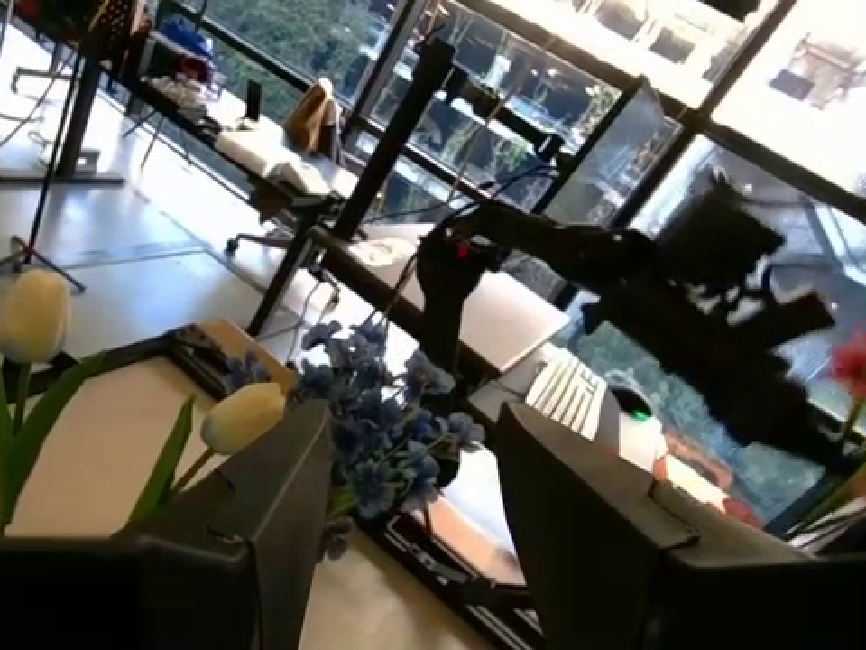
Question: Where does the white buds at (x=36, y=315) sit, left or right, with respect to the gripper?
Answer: Looks like left.

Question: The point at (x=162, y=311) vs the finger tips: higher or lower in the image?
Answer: The point at (x=162, y=311) is higher in the image.

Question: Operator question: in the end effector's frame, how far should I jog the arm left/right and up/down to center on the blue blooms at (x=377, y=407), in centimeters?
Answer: You'd move 1.1 cm right and 13.2 cm down.

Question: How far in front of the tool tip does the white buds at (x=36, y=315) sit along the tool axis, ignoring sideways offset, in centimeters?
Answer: 16.9 cm.

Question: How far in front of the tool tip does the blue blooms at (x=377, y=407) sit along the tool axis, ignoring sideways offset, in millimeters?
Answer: Looks like 266 mm.

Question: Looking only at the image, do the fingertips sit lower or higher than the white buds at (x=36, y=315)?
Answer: In the image, the fingertips appear lower than the white buds at (x=36, y=315).

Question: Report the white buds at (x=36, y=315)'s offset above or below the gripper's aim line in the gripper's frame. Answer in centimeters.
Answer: Go 3.3 cm down.

